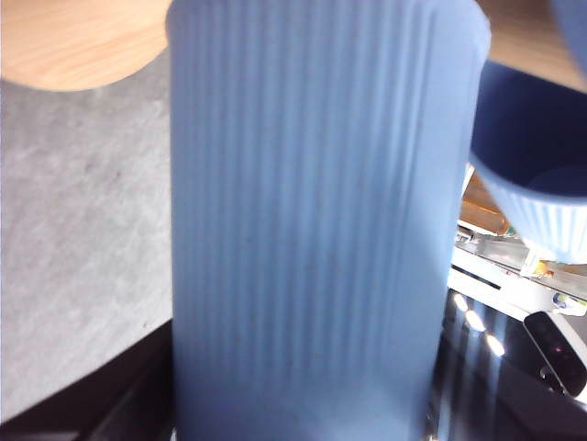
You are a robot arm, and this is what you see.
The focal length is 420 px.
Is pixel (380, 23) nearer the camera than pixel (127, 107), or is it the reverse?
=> Looks like pixel (380, 23).
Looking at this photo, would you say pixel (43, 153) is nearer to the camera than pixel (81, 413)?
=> no
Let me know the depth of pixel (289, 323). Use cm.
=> Approximately 7.6 cm.
